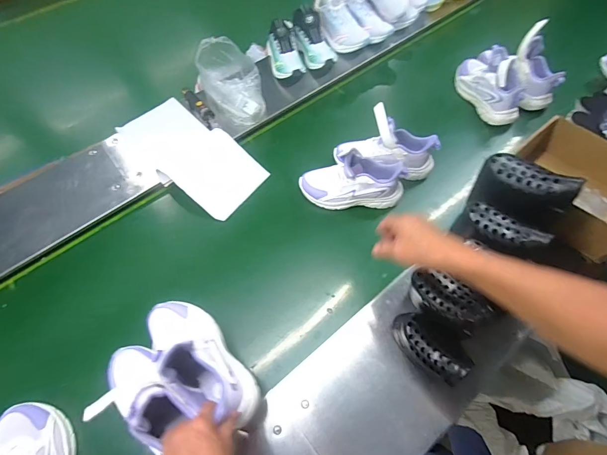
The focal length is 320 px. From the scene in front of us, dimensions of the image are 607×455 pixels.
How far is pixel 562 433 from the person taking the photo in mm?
938

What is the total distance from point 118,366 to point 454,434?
1.819ft

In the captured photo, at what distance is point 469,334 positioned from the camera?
19.78 inches

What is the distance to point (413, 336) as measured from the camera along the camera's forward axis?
54.1cm

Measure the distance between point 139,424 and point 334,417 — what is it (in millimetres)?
304

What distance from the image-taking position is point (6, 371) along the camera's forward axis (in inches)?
30.44

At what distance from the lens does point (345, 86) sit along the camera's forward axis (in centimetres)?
101.2

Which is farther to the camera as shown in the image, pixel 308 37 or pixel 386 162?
pixel 308 37

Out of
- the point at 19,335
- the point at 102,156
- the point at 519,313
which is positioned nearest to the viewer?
the point at 519,313

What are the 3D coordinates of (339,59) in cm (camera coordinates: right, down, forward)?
(11.9, -55.1, 106.1)

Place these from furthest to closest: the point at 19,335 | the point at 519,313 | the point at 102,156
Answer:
the point at 102,156, the point at 19,335, the point at 519,313

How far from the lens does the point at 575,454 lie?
2.865ft

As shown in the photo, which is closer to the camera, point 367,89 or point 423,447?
point 423,447

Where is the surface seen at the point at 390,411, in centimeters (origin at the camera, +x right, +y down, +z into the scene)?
(15.1, 32.0, 56.3)

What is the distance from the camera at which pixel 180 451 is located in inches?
15.40

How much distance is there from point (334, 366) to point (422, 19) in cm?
114.3

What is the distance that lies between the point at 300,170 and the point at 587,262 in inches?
26.16

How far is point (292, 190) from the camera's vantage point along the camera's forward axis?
0.845 m

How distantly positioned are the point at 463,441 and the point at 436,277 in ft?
0.796

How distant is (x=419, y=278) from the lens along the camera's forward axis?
0.548 meters

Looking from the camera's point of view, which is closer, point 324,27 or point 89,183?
point 89,183

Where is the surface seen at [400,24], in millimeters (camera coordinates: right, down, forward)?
(310, -647, 1032)

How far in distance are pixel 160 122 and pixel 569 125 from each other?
104.3cm
